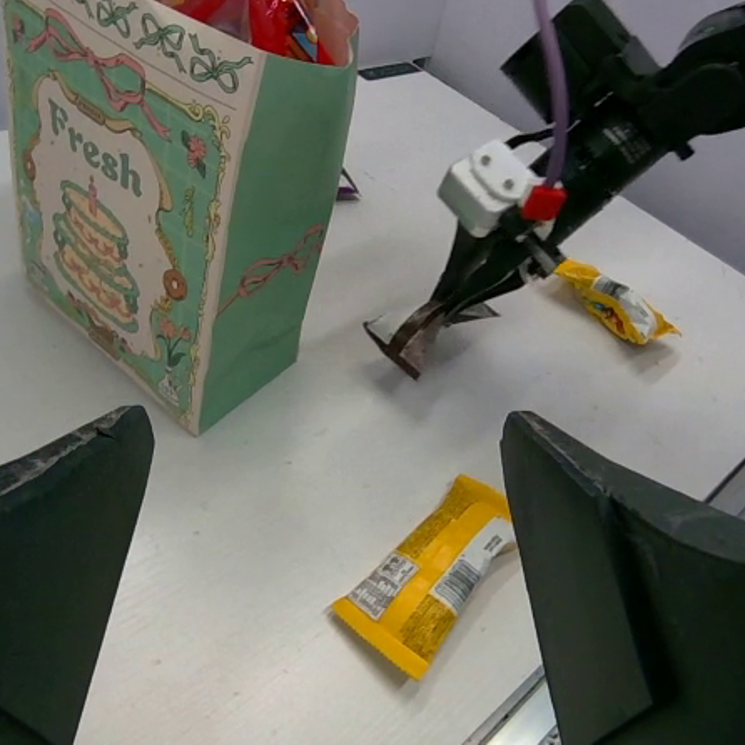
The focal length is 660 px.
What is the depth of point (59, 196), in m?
0.426
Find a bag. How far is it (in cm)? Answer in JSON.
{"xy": [179, 151], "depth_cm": 33.6}
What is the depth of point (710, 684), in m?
0.065
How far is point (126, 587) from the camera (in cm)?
38.6
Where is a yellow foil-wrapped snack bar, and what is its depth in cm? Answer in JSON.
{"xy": [610, 301], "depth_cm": 60.9}
